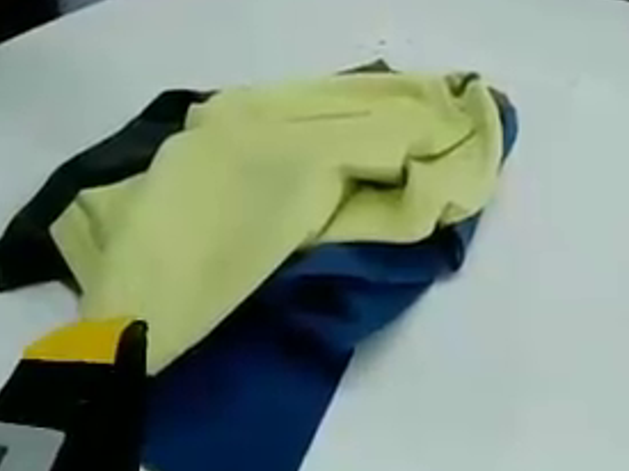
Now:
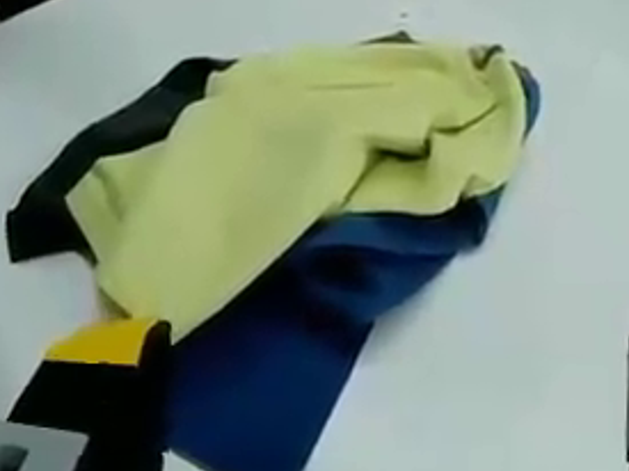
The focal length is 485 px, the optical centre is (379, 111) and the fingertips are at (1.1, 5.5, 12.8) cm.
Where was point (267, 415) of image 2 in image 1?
[249, 442]
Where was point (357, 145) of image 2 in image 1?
[335, 175]
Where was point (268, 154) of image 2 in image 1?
[248, 185]
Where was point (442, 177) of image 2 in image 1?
[419, 205]
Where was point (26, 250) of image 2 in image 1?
[11, 280]
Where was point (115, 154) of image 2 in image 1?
[97, 186]
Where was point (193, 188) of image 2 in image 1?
[174, 219]
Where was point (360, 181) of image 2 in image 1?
[337, 211]
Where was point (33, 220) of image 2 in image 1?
[17, 250]
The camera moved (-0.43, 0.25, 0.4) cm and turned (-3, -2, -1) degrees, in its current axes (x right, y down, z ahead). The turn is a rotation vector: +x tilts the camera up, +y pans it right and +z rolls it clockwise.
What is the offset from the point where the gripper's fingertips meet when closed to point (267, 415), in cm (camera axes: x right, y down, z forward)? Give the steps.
In image 1: (249, 442)
Lens distortion: too large to triangulate
Estimated depth ≈ 17.0 cm
Right of the camera ≈ -4.7 cm
Down from the camera ≈ 12.7 cm
Offset = (right, down, depth) − fingertips = (-4.7, 12.7, 17.0) − (1.1, 5.5, 12.8) = (-5.8, 7.2, 4.2) cm
Between the fingers? no
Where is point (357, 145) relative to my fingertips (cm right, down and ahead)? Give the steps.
In image 1: (335, 175)
Lens distortion: small
With the camera's turn undone = (335, 175) rotated by (3, 2, 1) degrees = (351, 149)
Disparity in x = 351 − 357 = -6 px, too small to triangulate
Estimated depth ≈ 26.1 cm
Right of the camera = (x − centre x) × depth / focal length = (357 − 379) × 26.1 / 485 = -1.2 cm
Down from the camera = (y − centre y) × depth / focal length = (145 − 111) × 26.1 / 485 = 1.8 cm
Offset = (right, down, depth) − fingertips = (-1.2, 1.8, 26.1) − (1.1, 5.5, 12.8) = (-2.3, -3.7, 13.3) cm
Between the fingers? no
